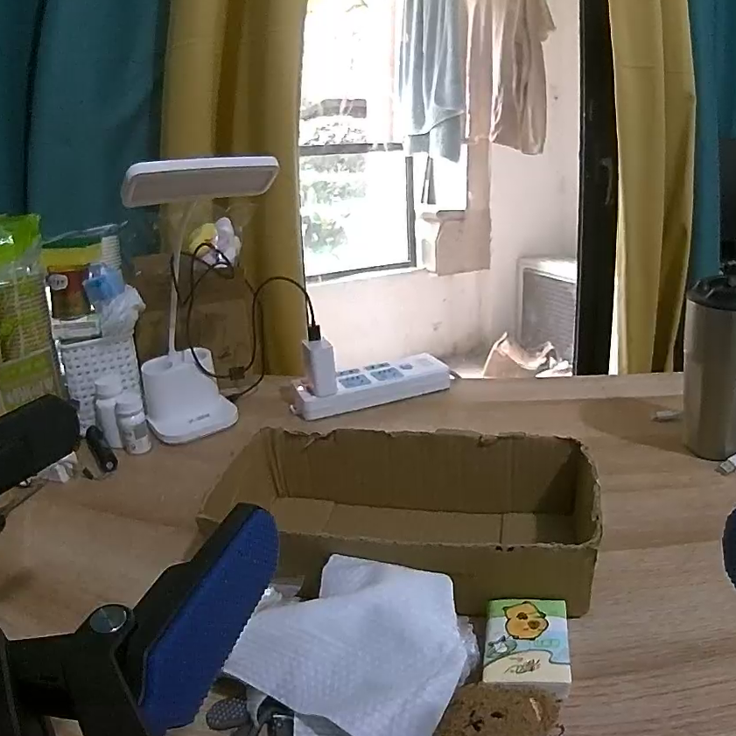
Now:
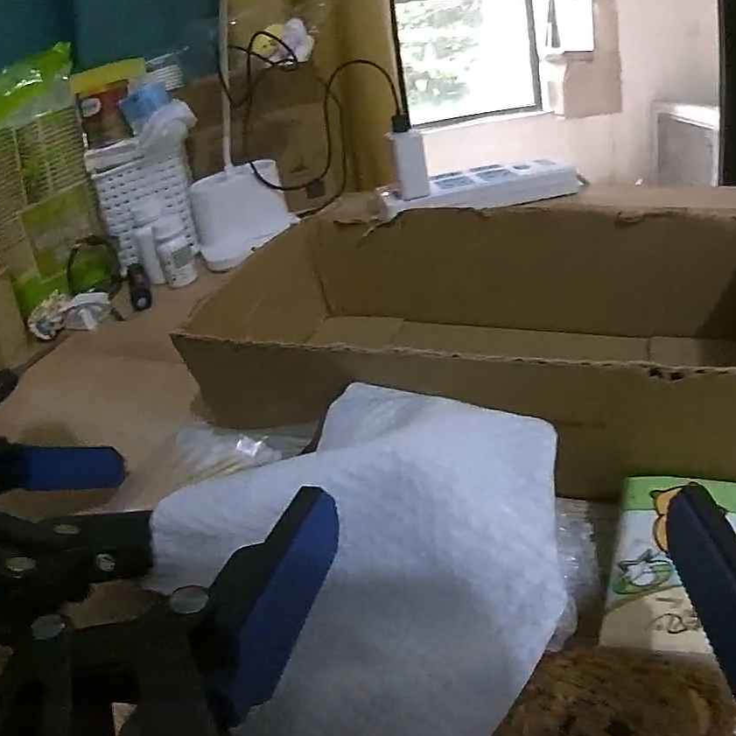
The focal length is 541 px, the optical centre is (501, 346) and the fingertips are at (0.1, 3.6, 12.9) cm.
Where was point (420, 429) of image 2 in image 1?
[385, 584]
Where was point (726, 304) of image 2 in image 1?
[552, 492]
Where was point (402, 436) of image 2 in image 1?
[375, 588]
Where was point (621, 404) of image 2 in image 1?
[482, 565]
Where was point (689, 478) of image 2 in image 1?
[524, 599]
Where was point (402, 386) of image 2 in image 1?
[363, 556]
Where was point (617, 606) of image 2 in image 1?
[490, 663]
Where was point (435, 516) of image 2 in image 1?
[400, 622]
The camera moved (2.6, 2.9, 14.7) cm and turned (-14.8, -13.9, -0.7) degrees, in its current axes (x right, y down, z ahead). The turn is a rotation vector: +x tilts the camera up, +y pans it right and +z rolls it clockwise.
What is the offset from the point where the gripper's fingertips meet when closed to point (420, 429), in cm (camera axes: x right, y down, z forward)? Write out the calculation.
Same point in image 1: (385, 584)
Lens distortion: too large to triangulate
Depth by eye ≈ 13.0 cm
Right of the camera = (x − centre x) × depth / focal length = (420 − 501) × 13.0 / 541 = -1.9 cm
Down from the camera = (y − centre y) × depth / focal length = (429 − 346) × 13.0 / 541 = 2.0 cm
Offset = (right, down, depth) − fingertips = (-1.9, 2.0, 13.0) − (0.1, 3.6, 12.9) = (-2.0, -1.6, 0.1) cm
If I closed now, would that point be between the fingertips? maybe
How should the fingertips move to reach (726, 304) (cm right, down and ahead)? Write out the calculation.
Same point in image 1: (552, 492)
Lens distortion: too large to triangulate
Depth by eye ≈ 25.3 cm
Right of the camera ≈ 11.3 cm
Down from the camera ≈ -2.1 cm
Offset = (right, down, depth) − fingertips = (11.3, -2.1, 25.3) − (0.1, 3.6, 12.9) = (11.2, -5.7, 12.4) cm
If I closed now, would that point be between the fingertips? no
